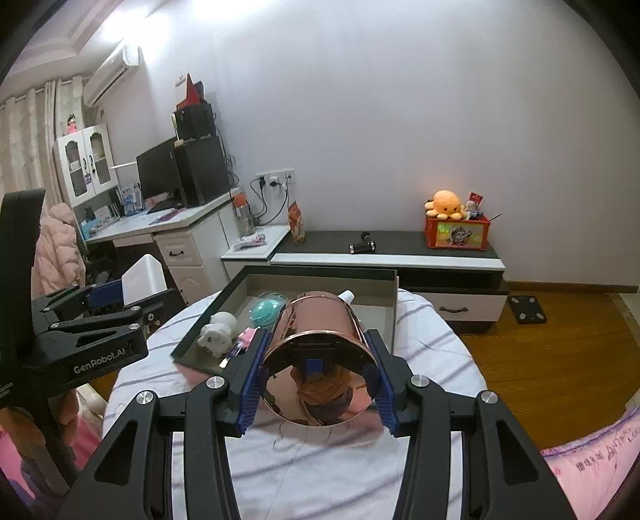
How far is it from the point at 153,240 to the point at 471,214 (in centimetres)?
173.7

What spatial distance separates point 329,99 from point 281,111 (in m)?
0.28

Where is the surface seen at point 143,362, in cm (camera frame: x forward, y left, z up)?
(33.8, 30.4, -15.6)

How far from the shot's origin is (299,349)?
0.09m

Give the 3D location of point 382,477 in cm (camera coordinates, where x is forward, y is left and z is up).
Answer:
(17.5, -6.6, -20.1)

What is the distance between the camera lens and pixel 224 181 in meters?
1.34

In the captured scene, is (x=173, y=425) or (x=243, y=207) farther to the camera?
(x=243, y=207)

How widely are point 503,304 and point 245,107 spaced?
1.79 m

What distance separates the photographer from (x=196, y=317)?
1.426 feet

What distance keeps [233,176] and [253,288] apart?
4.039 ft

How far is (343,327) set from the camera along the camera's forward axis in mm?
93

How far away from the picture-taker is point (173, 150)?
106.1cm

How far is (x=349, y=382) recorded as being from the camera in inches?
3.42

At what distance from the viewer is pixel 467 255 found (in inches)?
41.23

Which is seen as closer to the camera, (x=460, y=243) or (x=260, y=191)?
(x=460, y=243)

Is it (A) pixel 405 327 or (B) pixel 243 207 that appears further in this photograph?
(B) pixel 243 207

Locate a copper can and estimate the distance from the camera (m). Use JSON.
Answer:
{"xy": [320, 332], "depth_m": 0.085}

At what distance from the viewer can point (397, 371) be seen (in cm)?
8.3

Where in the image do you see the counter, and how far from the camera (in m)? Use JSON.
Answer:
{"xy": [432, 352], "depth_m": 0.297}
